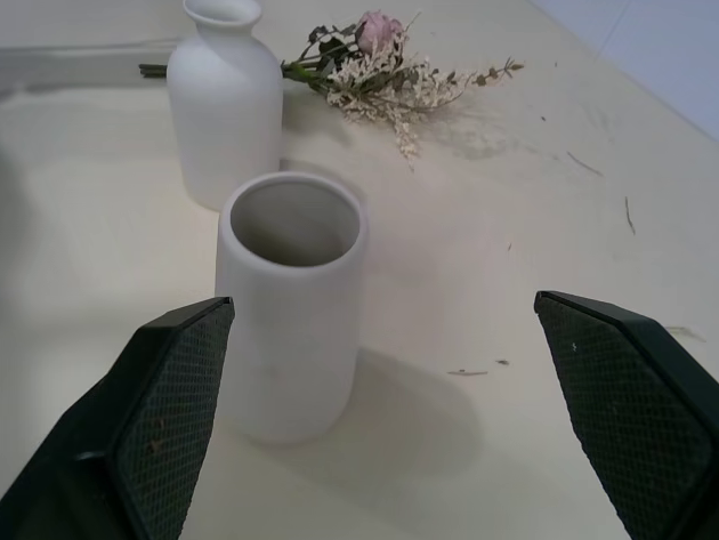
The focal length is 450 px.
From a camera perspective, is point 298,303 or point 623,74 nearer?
point 298,303

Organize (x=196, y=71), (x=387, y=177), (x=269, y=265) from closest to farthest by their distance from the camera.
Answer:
1. (x=269, y=265)
2. (x=196, y=71)
3. (x=387, y=177)

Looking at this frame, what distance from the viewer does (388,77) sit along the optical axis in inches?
15.94

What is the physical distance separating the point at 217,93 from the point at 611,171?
38.1cm

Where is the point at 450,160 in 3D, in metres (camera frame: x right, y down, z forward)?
(0.084, -0.102, 0.418)

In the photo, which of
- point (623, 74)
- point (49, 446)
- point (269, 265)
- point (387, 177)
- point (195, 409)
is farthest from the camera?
point (623, 74)

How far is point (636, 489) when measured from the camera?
0.228 ft

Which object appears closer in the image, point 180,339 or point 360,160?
point 180,339

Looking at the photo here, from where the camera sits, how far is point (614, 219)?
396 millimetres

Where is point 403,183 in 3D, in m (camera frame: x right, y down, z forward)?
(0.037, -0.074, 0.386)

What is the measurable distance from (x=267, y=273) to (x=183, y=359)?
8.2 cm

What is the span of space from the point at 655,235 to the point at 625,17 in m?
0.394

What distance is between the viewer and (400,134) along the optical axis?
1.417ft

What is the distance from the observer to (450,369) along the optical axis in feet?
0.850

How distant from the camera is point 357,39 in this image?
0.400 metres

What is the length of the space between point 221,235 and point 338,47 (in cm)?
29.8

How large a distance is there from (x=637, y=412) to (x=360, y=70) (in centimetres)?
38.4

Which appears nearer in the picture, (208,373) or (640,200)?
(208,373)

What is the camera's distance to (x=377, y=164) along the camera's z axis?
15.65 inches

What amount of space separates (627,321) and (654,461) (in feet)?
0.071

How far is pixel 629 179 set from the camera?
1.453 feet

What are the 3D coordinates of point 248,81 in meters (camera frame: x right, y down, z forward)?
(-0.068, -0.115, 0.273)

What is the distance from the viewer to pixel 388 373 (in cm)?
25.1
